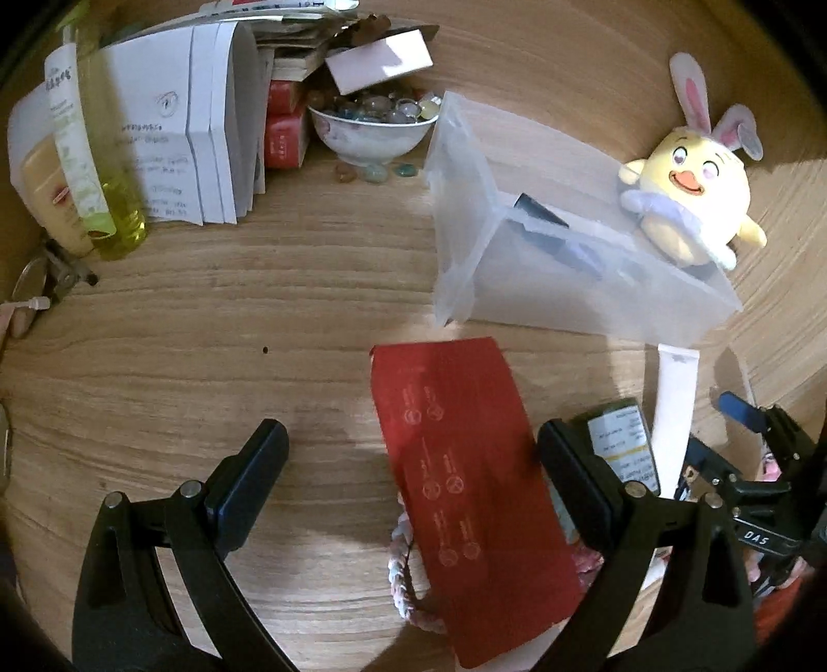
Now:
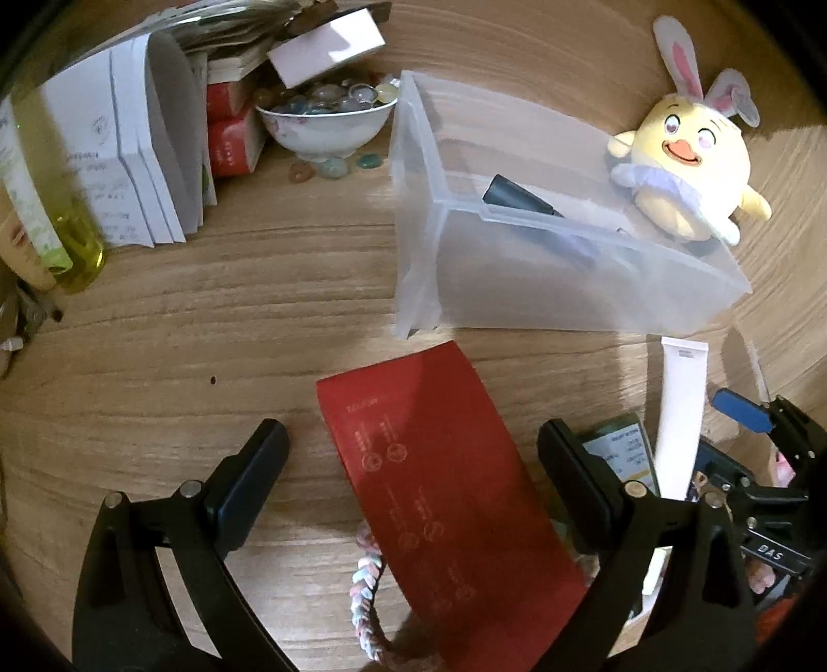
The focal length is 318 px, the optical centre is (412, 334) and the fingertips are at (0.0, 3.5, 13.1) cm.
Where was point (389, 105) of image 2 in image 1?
[431, 121]
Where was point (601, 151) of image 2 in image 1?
[613, 177]
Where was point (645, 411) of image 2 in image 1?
[643, 409]
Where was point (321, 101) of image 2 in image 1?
[372, 110]
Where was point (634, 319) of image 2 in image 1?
[635, 327]
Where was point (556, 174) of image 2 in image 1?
[571, 196]
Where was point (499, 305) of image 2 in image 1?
[523, 304]
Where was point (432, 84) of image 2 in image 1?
[469, 105]
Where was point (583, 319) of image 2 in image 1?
[590, 323]
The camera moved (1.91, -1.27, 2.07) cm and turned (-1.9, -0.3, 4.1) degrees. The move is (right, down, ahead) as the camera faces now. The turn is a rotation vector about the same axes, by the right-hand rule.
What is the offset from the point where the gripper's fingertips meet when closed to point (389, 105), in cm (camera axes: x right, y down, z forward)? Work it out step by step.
Match in image 1: (431, 121)
Lens distortion: too large to triangulate
Depth by eye ≈ 17.6 cm
Right of the camera ≈ -1.6 cm
Down from the camera ≈ -15.7 cm
Offset = (right, down, depth) − fingertips = (-1.6, -15.7, 17.6) − (0.0, 3.5, 13.1) = (-1.6, -19.2, 4.5) cm
Would the fingertips close on that exact spot? no
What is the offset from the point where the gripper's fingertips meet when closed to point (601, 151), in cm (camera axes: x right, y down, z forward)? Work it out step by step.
Match in image 1: (613, 177)
Lens distortion: too large to triangulate
Depth by eye ≈ 20.8 cm
Right of the camera ≈ 16.6 cm
Down from the camera ≈ -16.0 cm
Offset = (right, down, depth) − fingertips = (16.6, -16.0, 20.8) − (0.0, 3.5, 13.1) = (16.6, -19.5, 7.7) cm
Would the fingertips close on that exact spot? no
